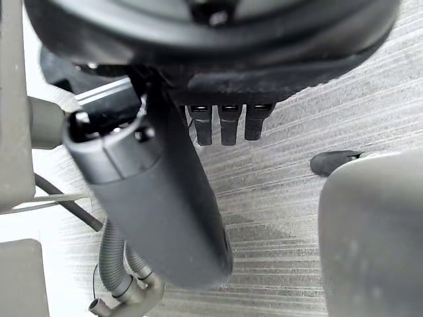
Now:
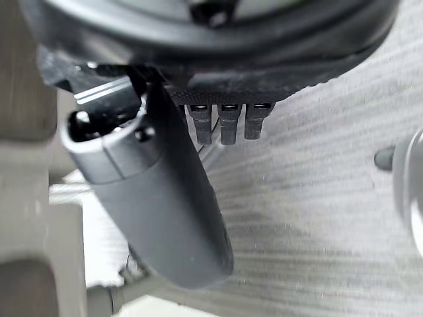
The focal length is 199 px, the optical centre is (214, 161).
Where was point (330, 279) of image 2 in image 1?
[310, 278]
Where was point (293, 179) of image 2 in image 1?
[272, 180]
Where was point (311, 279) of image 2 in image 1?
[292, 280]
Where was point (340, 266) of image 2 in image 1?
[319, 265]
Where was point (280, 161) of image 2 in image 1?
[259, 162]
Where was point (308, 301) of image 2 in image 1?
[290, 302]
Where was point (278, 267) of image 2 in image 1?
[259, 270]
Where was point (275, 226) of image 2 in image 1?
[256, 229]
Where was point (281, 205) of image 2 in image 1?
[261, 207]
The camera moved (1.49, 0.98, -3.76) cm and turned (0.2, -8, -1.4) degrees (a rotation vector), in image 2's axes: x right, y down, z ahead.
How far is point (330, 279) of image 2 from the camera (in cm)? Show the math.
Same point in image 1: (310, 278)
Lens distortion: small
Without the rotation = (310, 278) rotated by (-0.2, 8, 1.4) degrees = (344, 291)
Shift in x = 344 − 330 = 14 px
Pixels from centre = 344 − 214 = 130 px
Depth = (focal length × move right − pixels from centre × move ahead) / shift = (199 × 1.49 − 130 × (-3.76)) / 14 = (296.51 − (-488.8)) / 14 = 785.31 / 14 = 56.1 cm
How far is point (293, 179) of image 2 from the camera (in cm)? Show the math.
Same point in image 1: (272, 180)
Lens distortion: small
Without the rotation = (272, 180) rotated by (-0.2, 8, 1.4) degrees = (303, 184)
Shift in x = 303 − 293 = 10 px
Pixels from centre = 303 − 214 = 89 px
Depth = (focal length × move right − pixels from centre × move ahead) / shift = (199 × 1.49 − 89 × (-3.76)) / 10 = (296.51 − (-334.64)) / 10 = 631.15 / 10 = 63.1 cm
